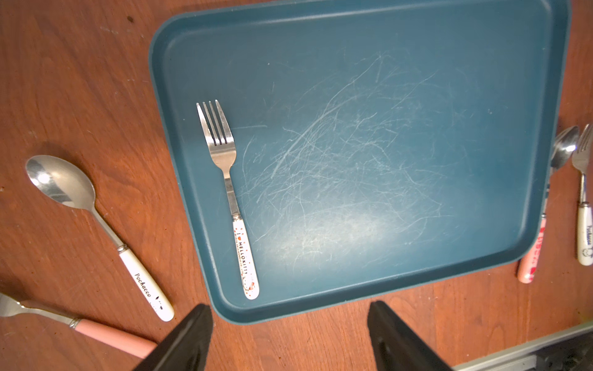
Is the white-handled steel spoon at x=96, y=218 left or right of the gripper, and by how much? left: 0.178 metres
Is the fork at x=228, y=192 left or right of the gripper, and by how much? left: 0.060 metres
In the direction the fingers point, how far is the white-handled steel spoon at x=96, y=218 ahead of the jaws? 0.092 metres
